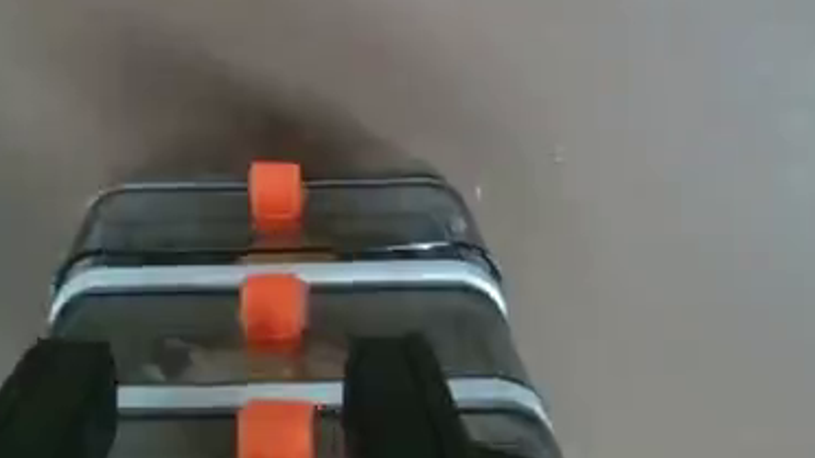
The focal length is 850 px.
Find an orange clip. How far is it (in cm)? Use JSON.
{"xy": [274, 428], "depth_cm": 16.8}
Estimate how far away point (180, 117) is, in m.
0.28
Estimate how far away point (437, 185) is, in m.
0.28
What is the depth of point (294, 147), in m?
0.28
